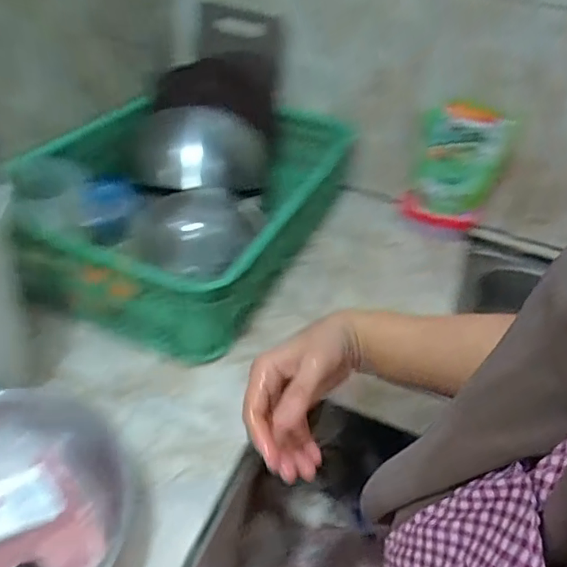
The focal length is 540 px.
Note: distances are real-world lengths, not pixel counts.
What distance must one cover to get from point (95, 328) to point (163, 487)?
27.5 cm

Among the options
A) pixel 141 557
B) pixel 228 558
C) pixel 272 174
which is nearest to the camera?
pixel 141 557

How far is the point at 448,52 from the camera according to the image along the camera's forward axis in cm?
100.2

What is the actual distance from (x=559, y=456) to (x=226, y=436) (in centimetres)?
47.6

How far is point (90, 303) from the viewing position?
2.395 feet

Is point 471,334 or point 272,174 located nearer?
point 471,334

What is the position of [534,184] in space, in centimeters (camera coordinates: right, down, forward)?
(45.5, -18.0, 97.0)

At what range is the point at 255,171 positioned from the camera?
1.068 meters

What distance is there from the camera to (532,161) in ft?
3.107

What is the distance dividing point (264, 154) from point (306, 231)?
21.2cm

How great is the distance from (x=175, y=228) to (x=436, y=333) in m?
0.506

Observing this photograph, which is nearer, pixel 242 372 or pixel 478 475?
pixel 478 475

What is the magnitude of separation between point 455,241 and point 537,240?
15.6 centimetres

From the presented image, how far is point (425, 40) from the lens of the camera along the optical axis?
94.7 cm

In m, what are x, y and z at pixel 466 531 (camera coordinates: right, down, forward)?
(0.080, 0.108, 0.234)

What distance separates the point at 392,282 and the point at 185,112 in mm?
484

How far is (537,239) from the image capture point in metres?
1.011

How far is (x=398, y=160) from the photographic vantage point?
1140 mm

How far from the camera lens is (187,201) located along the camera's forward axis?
0.852 metres

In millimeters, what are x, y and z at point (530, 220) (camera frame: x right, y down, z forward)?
(465, -119, 1006)

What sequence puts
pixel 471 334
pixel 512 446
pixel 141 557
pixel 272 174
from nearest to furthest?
pixel 512 446, pixel 471 334, pixel 141 557, pixel 272 174

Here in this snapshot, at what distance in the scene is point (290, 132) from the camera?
1089 millimetres

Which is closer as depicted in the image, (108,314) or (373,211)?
(108,314)
